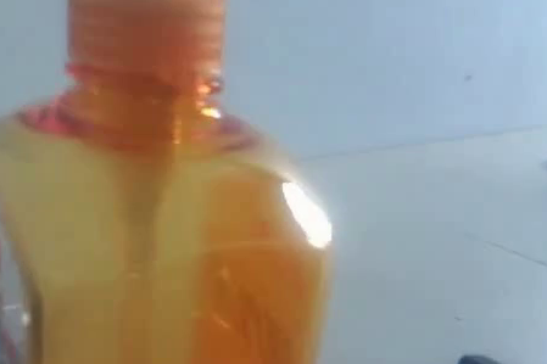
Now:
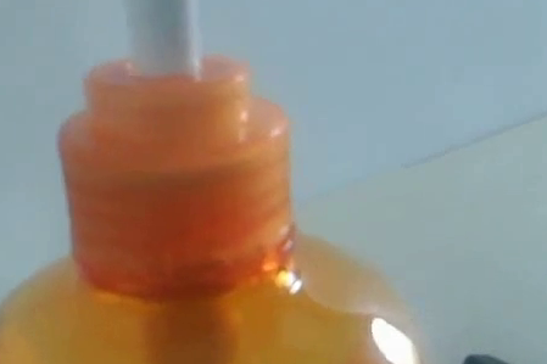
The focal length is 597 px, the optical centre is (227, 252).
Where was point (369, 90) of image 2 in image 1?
[269, 93]
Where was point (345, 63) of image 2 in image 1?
[253, 68]
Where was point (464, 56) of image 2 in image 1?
[341, 84]
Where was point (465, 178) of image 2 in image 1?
[333, 172]
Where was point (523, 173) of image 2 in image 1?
[373, 174]
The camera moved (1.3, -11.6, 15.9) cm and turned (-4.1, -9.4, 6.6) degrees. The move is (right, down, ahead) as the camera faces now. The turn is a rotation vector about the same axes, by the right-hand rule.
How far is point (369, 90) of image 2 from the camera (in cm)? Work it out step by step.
Same point in image 1: (269, 93)
Lens distortion: small
Corrected for the turn = (269, 93) rotated by (4.1, 9.4, -6.6) degrees = (349, 32)
Shift in y = 32 - 90 = -58 px
Pixels from centre = 32 - 252 = -220 px
Depth = (focal length × move down - pixels from centre × move ahead) / shift = (597 × (-11.6) - (-220) × 15.9) / (-58) = (-6925.2 - (-3498)) / (-58) = -3427.2 / (-58) = 59.1 cm
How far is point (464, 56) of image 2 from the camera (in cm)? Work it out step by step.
Same point in image 1: (341, 84)
Lens distortion: small
Corrected for the turn = (341, 84) rotated by (4.1, 9.4, -6.6) degrees = (426, 9)
Shift in y = 9 - 56 = -47 px
Pixels from centre = 9 - 252 = -243 px
Depth = (focal length × move down - pixels from centre × move ahead) / shift = (597 × (-11.6) - (-243) × 15.9) / (-47) = (-6925.2 - (-3863.7)) / (-47) = -3061.5 / (-47) = 65.1 cm
